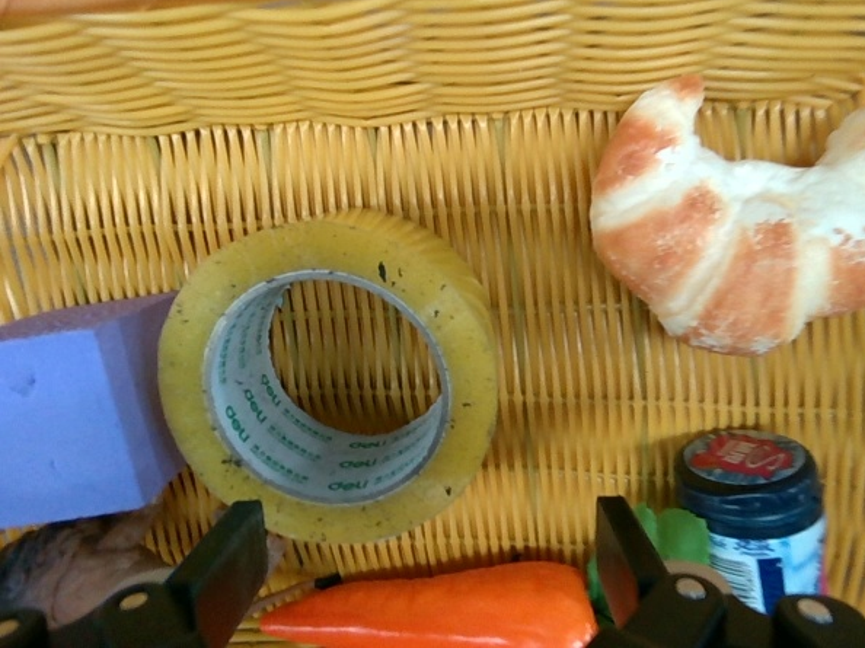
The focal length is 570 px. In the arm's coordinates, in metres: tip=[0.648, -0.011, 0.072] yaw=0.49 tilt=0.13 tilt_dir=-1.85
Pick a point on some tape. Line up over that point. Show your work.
Tape: at (328, 484)
Spot straight below the gripper: (441, 467)
Error right in the image ≈ -0.042 m
Error up in the image ≈ -0.014 m
Image right, in the arm's axes = (cos(yaw), sin(yaw)) = (cos(0.49), sin(0.49)) = (0.882, 0.471)
Image up, in the arm's axes = (-sin(yaw), cos(yaw)) = (-0.471, 0.882)
Move = error right × image right + error up × image up = -0.042 × (0.882, 0.471) + (-0.014) × (-0.471, 0.882) = (-0.030, -0.032) m
New position = tip + move = (0.648, -0.011) + (-0.030, -0.032) = (0.618, -0.043) m
Length of the move = √((-0.030)² + (-0.032)²) = 0.044 m
Lined up already (within 0.02 m)? 0.044 ≥ 0.02, so no
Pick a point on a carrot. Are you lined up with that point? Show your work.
Carrot: at (529, 603)
Spot straight below the gripper: (441, 467)
Error right in the image ≈ 0.031 m
Error up in the image ≈ -0.067 m
Image right, in the arm's axes = (cos(yaw), sin(yaw)) = (cos(0.49), sin(0.49)) = (0.882, 0.471)
Image up, in the arm's axes = (-sin(yaw), cos(yaw)) = (-0.471, 0.882)
Move = error right × image right + error up × image up = 0.031 × (0.882, 0.471) + (-0.067) × (-0.471, 0.882) = (0.059, -0.044) m
New position = tip + move = (0.648, -0.011) + (0.059, -0.044) = (0.707, -0.055) m
Length of the move = √(0.059² + (-0.044)²) = 0.074 m
Lined up (within 0.02 m)? 0.074 ≥ 0.02, so no
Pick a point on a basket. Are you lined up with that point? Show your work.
Basket: at (190, 112)
Spot straight below the gripper: (441, 467)
Error right in the image ≈ -0.091 m
Error up in the image ≈ 0.116 m
Image right, in the arm's axes = (cos(yaw), sin(yaw)) = (cos(0.49), sin(0.49)) = (0.882, 0.471)
Image up, in the arm's axes = (-sin(yaw), cos(yaw)) = (-0.471, 0.882)
Move = error right × image right + error up × image up = -0.091 × (0.882, 0.471) + 0.116 × (-0.471, 0.882) = (-0.135, 0.059) m
New position = tip + move = (0.648, -0.011) + (-0.135, 0.059) = (0.513, 0.048) m
Length of the move = √((-0.135)² + 0.059²) = 0.147 m
Lined up (within 0.02 m)? 0.147 ≥ 0.02, so no
